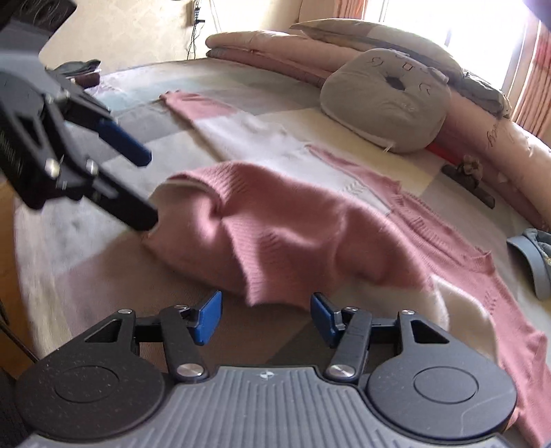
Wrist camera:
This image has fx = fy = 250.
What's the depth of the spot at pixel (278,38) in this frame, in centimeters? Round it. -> It's roughly 80 centimeters from the lens.
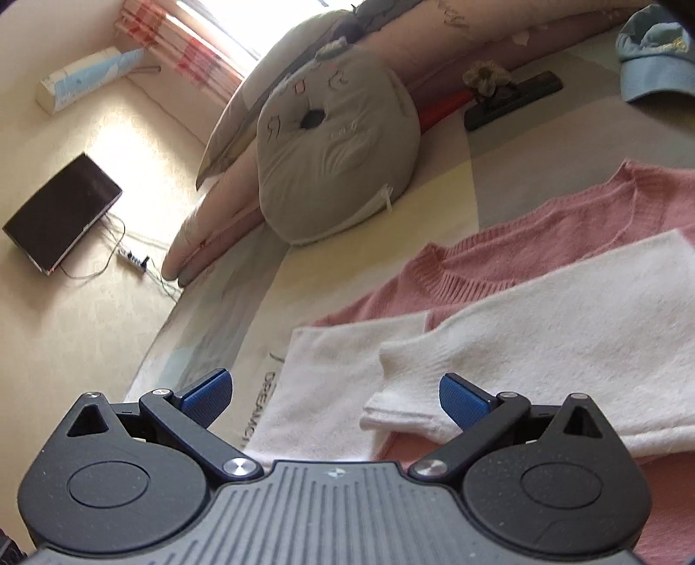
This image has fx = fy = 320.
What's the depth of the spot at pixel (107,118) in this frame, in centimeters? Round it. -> It's roughly 164 centimeters from the lens.
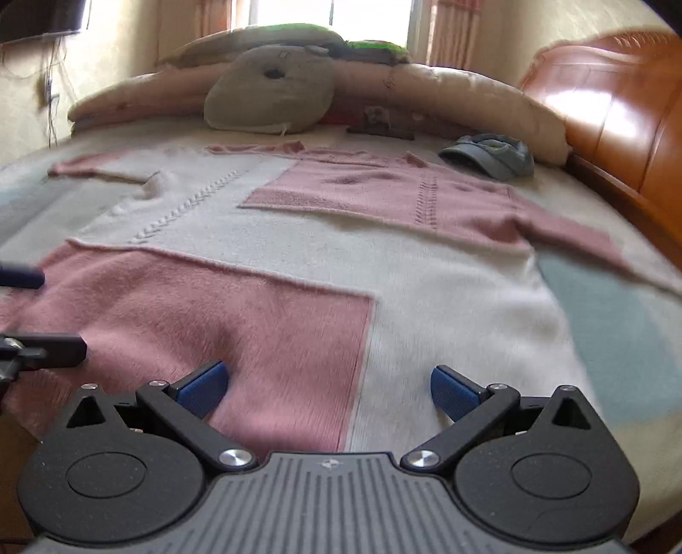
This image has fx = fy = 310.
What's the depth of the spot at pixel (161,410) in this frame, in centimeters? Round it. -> It's roughly 7 centimeters from the lens.
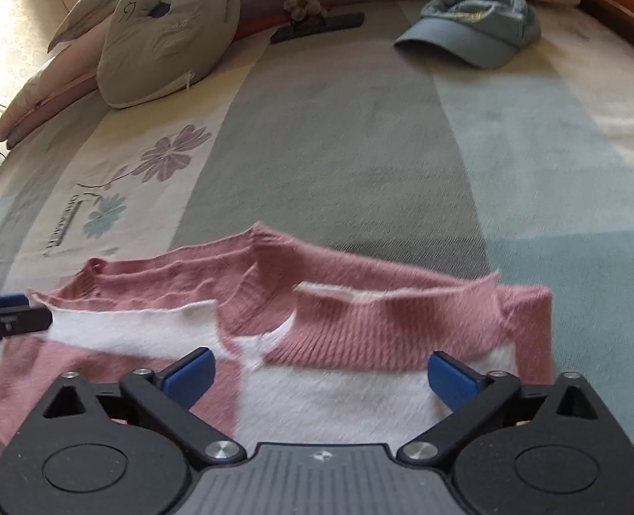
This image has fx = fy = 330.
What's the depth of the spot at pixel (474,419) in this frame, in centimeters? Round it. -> It's roughly 6 centimeters from the lens.
